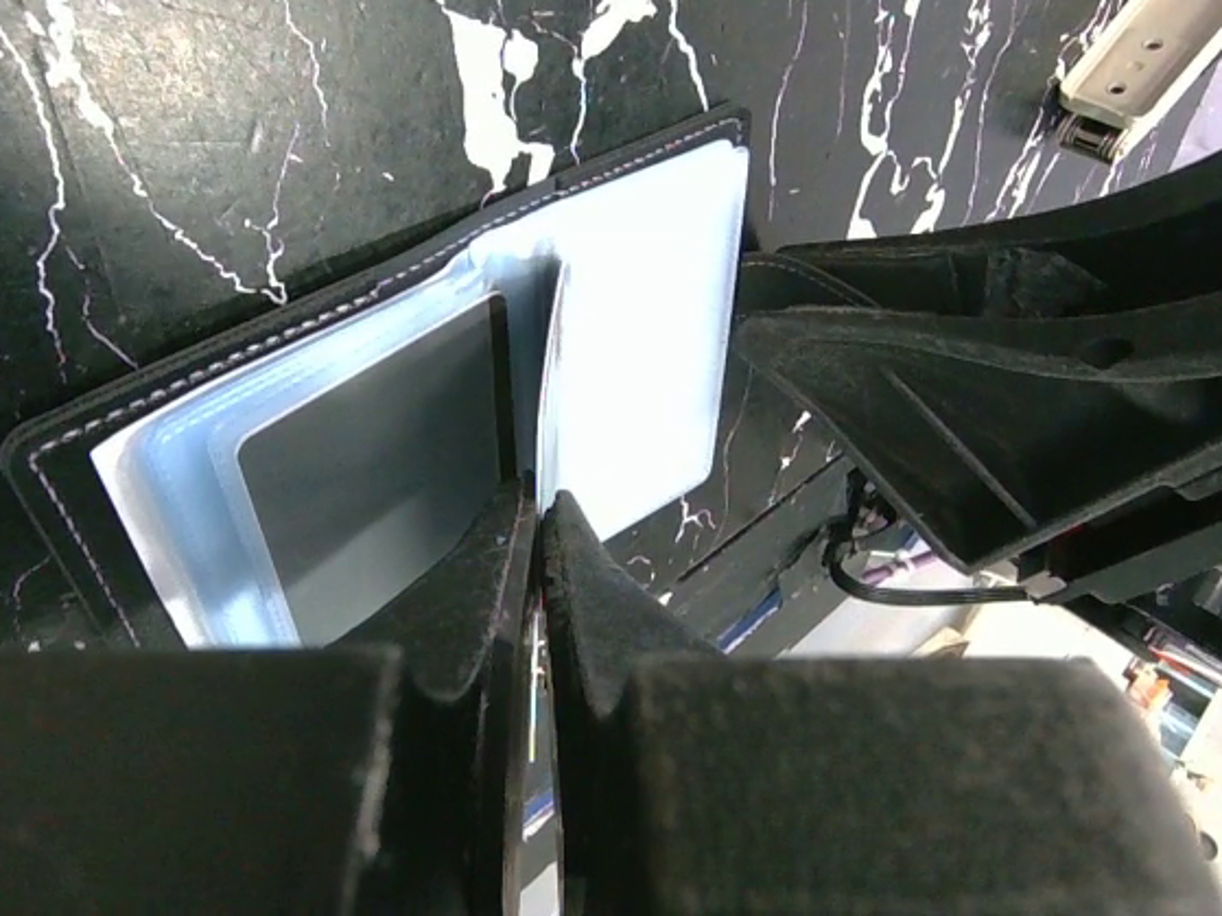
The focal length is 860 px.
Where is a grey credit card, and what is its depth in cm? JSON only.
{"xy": [377, 473], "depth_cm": 15.9}
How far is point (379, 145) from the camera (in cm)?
13.3
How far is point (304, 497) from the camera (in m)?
0.150
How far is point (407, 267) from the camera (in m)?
0.145
